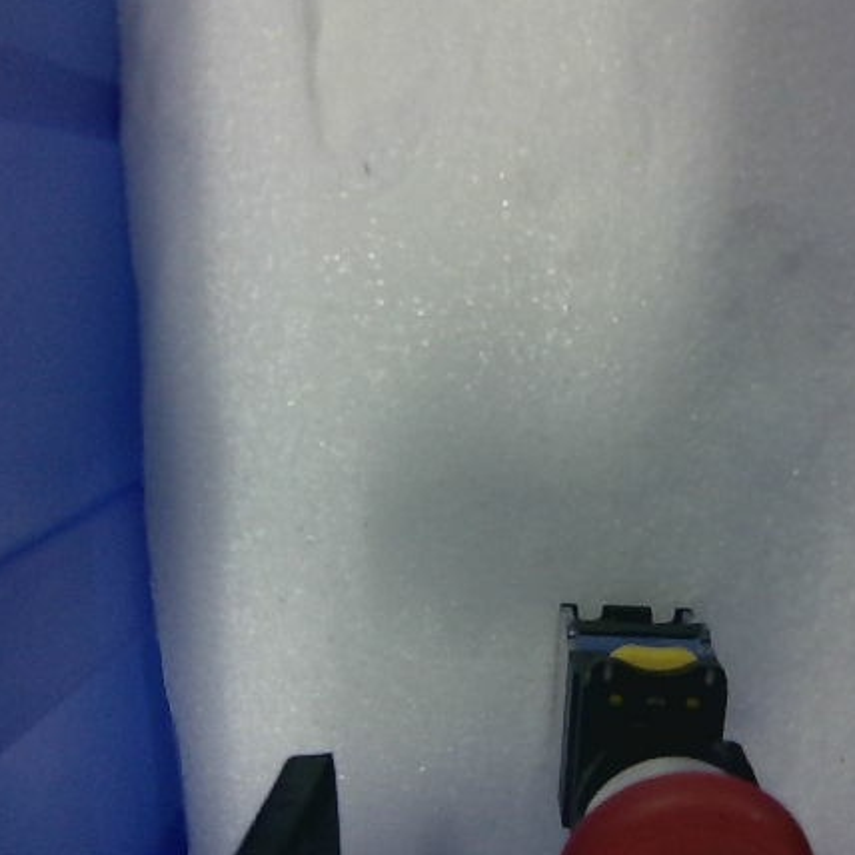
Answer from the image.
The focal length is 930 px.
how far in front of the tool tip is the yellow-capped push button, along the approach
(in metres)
0.008 m along the approach axis.

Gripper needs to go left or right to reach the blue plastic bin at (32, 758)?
Left, I think.

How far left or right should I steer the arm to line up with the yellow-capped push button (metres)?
0.007 m to the right to line up with the yellow-capped push button.

